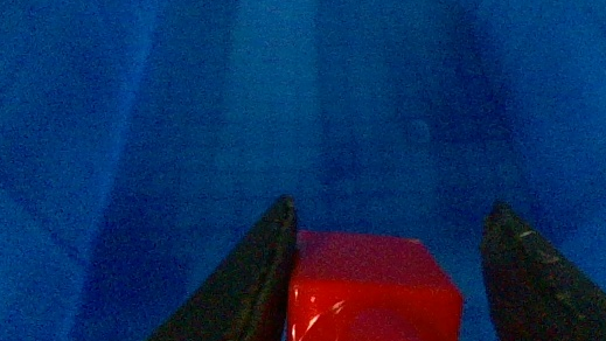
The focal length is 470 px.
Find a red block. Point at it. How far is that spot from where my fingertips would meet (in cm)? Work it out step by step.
Where the fingertips would meet: pixel (384, 222), depth ≈ 10.1 cm
Red block: pixel (366, 308), depth ≈ 7.7 cm
Forward = object depth - fingertip depth = 7.7 - 10.1 = -2.4 cm
Right of the fingertips ≈ -0.5 cm
Down from the fingertips ≈ 0.9 cm
Total distance = √(forward² + right² + down²) = √((-2.4)² + (-0.5)² + 0.9²) = 2.6 cm
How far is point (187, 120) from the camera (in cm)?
36.9
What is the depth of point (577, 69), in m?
0.288
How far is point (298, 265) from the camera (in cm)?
8.5
